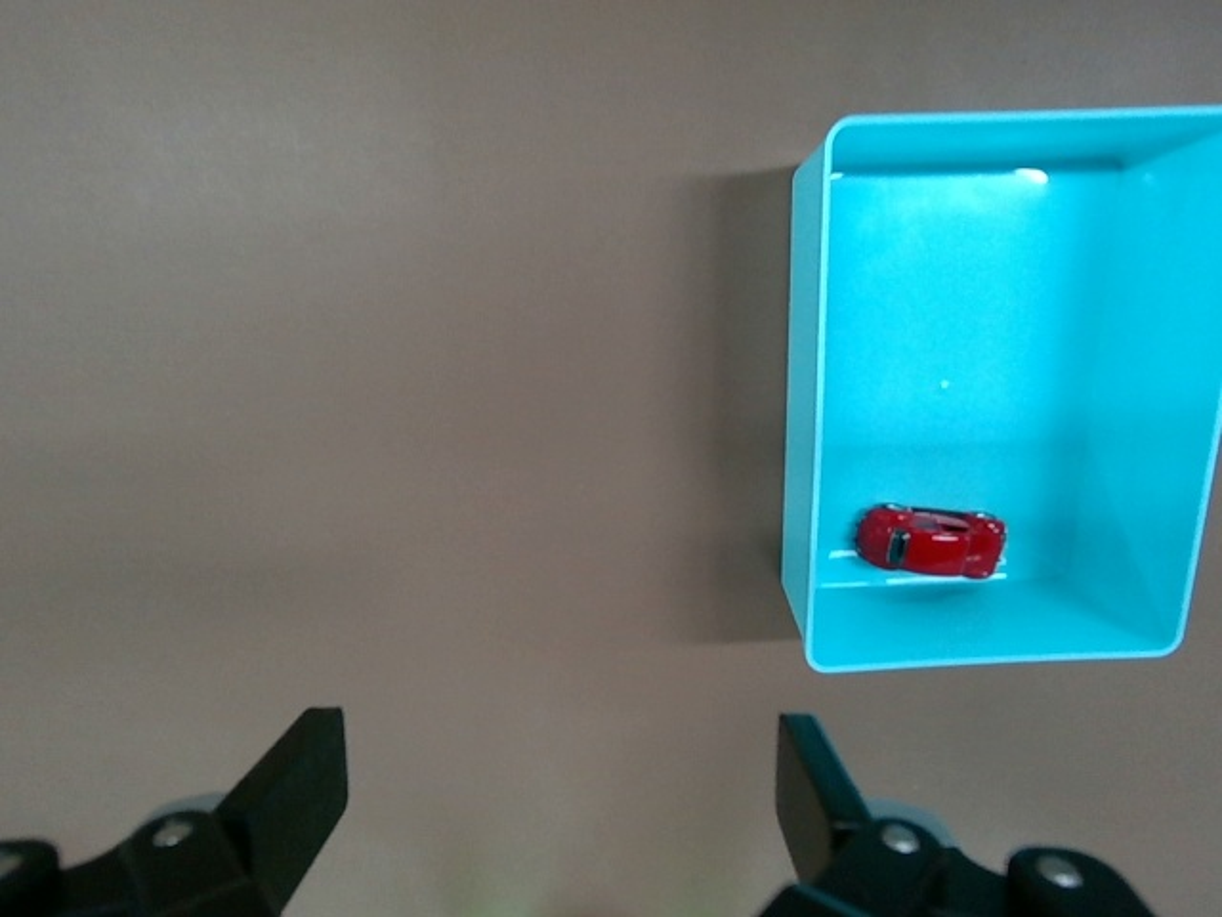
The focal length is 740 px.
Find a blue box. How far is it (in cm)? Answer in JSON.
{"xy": [1007, 277], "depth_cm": 49.6}
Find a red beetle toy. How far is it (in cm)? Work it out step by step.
Location: (936, 543)
Edges: (858, 535), (1001, 548)
Size in the image = √((1001 - 858)² + (548 - 535)²) = 144 px
Physical size ≈ 9.2 cm
Depth = focal length × physical size / size in the image = 740 × 9.2 / 144 = 47.3 cm
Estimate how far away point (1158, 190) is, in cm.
45.0
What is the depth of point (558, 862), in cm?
59.2
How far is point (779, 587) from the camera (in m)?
0.54
